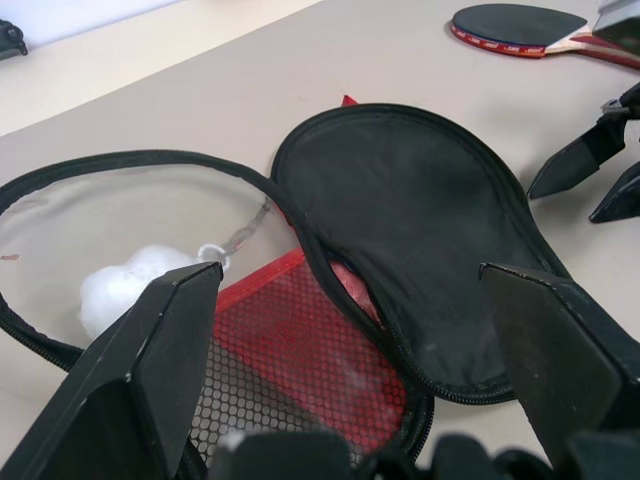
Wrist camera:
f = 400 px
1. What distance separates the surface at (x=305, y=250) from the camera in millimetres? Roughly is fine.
208 millimetres
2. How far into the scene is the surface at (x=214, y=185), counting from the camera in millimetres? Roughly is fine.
255 millimetres
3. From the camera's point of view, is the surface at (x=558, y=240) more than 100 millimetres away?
Yes
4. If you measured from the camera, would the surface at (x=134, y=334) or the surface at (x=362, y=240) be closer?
The surface at (x=134, y=334)
